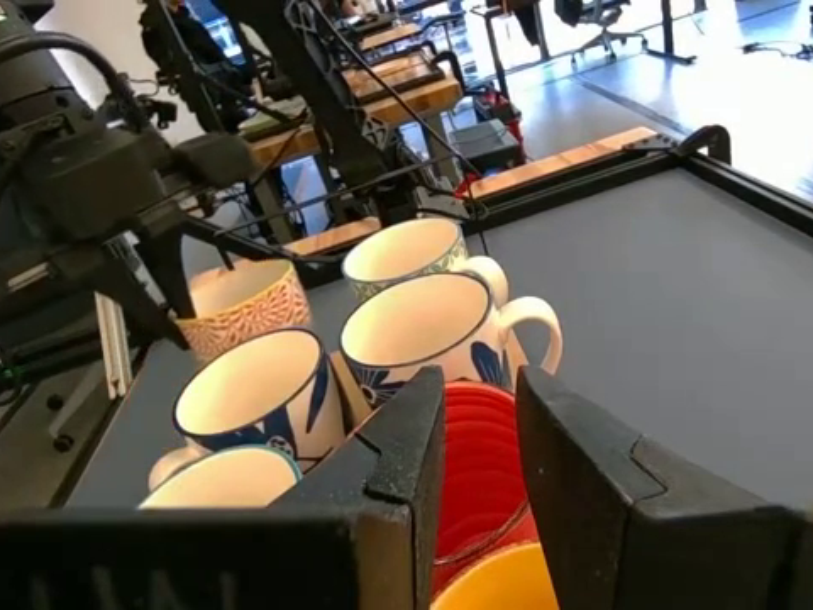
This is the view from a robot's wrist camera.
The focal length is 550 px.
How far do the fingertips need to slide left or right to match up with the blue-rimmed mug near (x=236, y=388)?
left 0.124 meters
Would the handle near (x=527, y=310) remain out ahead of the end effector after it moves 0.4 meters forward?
no
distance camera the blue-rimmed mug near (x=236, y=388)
0.302 meters
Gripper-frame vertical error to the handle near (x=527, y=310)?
down 0.052 meters
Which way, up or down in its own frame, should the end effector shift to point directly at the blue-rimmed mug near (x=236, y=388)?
down
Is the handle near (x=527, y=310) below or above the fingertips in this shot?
above
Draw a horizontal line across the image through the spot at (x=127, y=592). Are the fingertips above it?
yes
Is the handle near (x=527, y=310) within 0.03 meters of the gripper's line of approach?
no
